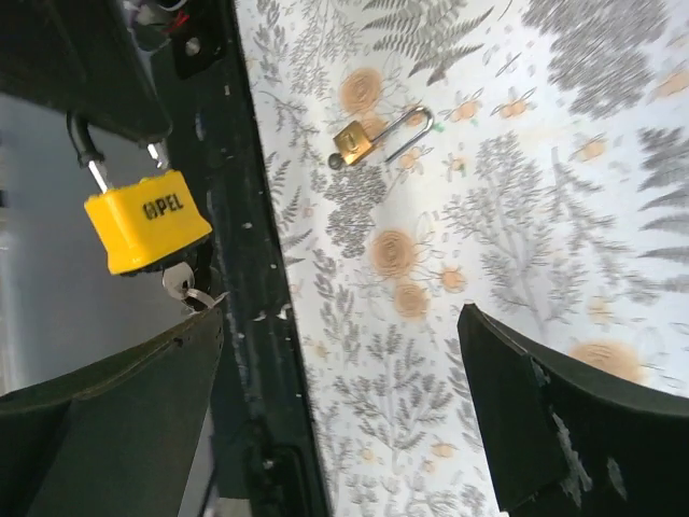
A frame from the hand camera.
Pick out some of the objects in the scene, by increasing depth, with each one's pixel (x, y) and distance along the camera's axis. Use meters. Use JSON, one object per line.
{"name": "yellow padlock", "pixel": [139, 225], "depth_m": 0.178}
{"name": "small brass padlock", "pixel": [353, 144], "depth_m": 0.359}

